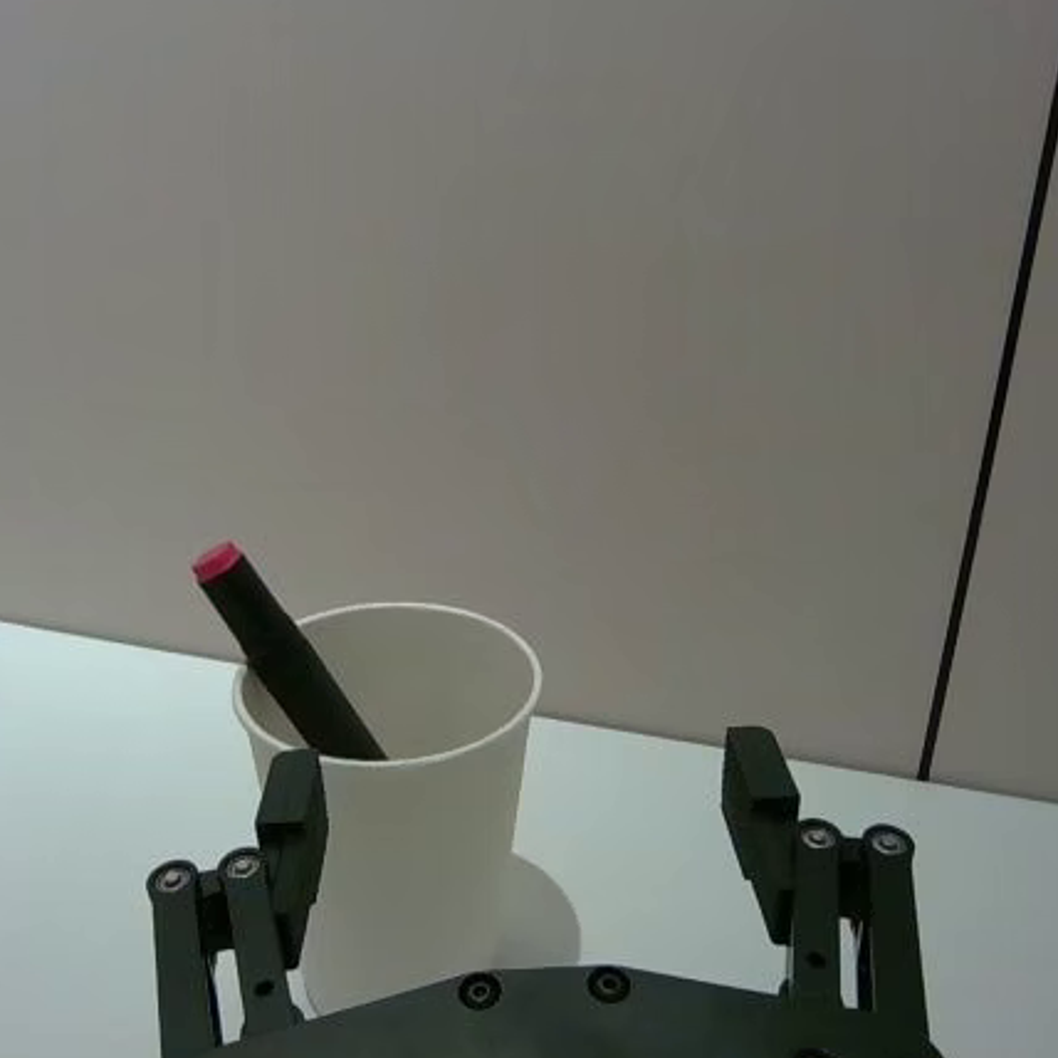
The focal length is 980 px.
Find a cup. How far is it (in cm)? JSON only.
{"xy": [441, 681], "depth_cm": 32.2}
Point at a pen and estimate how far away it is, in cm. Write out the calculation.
Pixel: (283, 656)
Opposite edges: (260, 681), (309, 644)
Span in the image = sqrt((309 - 260)^2 + (681 - 644)^2) = 61 px
True span: about 1.8 cm
Depth = focal length * true span / span in the image = 980 * 1.8 / 61 = 28.9 cm
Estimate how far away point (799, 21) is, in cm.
34.4
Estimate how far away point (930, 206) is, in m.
0.353
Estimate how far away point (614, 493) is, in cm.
42.4
